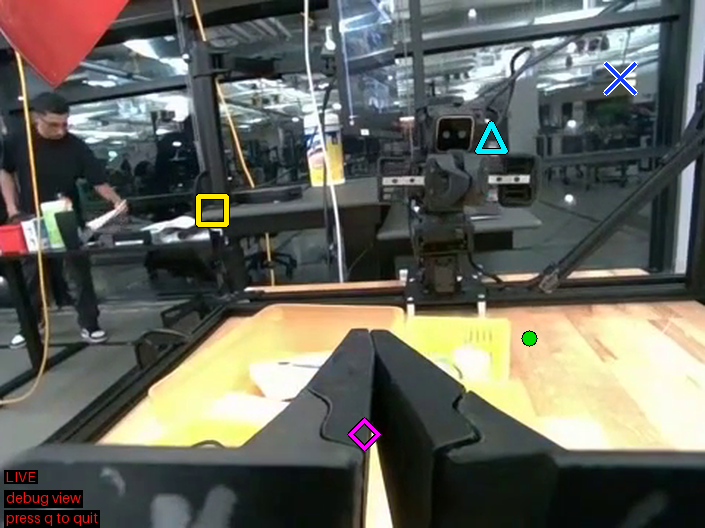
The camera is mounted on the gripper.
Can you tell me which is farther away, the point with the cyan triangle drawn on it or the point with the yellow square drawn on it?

point with the yellow square drawn on it

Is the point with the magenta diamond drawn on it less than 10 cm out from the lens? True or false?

true

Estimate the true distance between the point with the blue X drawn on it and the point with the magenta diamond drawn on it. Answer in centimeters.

389.9

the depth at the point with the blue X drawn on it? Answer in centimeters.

328.5

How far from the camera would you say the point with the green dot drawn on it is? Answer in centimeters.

62.1

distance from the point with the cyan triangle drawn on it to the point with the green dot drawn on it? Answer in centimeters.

26.1

